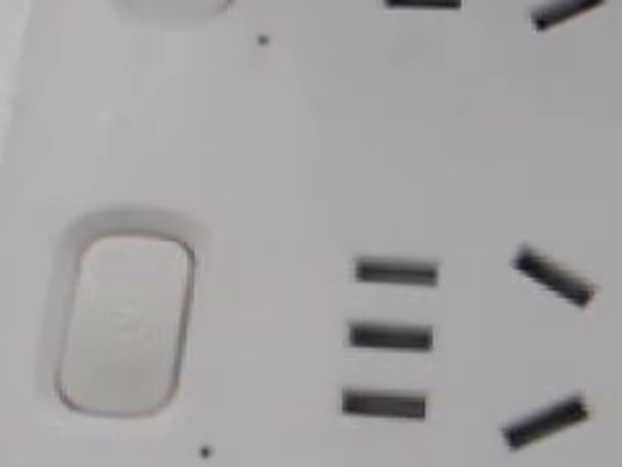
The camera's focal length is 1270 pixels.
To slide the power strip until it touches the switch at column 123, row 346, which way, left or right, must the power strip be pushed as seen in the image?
left
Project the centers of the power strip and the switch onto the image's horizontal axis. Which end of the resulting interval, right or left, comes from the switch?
left
